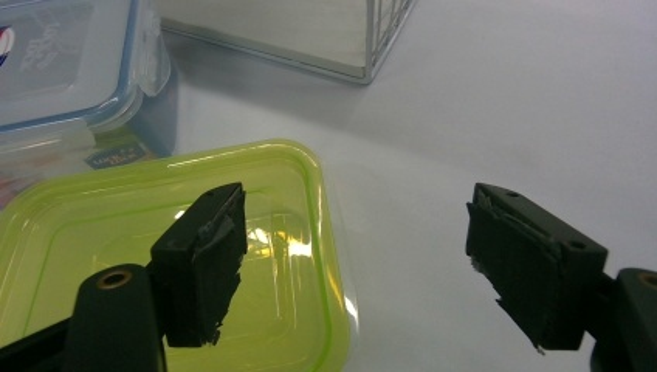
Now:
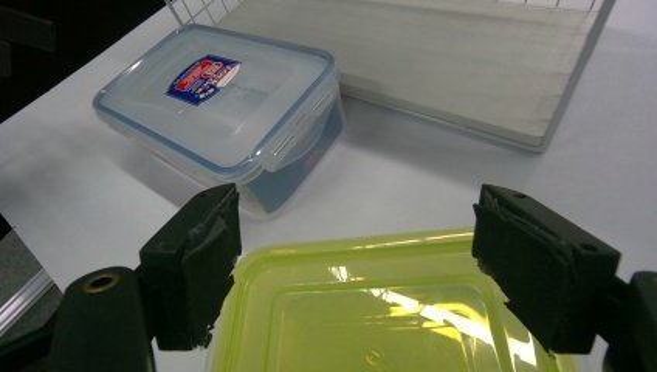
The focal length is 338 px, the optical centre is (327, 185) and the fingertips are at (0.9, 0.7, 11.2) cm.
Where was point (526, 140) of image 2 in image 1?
[350, 71]
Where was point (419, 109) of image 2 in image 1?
[253, 45]
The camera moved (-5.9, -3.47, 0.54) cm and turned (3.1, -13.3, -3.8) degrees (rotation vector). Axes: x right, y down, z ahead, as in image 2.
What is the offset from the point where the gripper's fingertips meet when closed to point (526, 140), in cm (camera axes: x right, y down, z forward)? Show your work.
Same point in image 1: (350, 71)
Lens distortion: small
With the camera's turn undone = (350, 71) rotated by (-3.1, 13.3, 3.8) degrees = (438, 91)
Parallax in x = 438 - 526 = -88 px
Pixels from centre = 438 - 327 = 111 px
Depth = (focal length * move right - pixels from centre * move ahead) / parallax = (338 * (-5.9) - 111 * 0.54) / (-88) = (-1994.2 - 59.94) / (-88) = -2054.14 / (-88) = 23.3 cm
Right of the camera = (x - centre x) * depth / focal length = (526 - 327) * 23.3 / 338 = 13.7 cm
Down from the camera = (y - centre y) * depth / focal length = (140 - 185) * 23.3 / 338 = -3.1 cm
Offset = (right, down, depth) - fingertips = (13.7, -3.1, 23.3) - (0.9, 0.7, 11.2) = (12.8, -3.8, 12.1) cm
Between the fingers? no
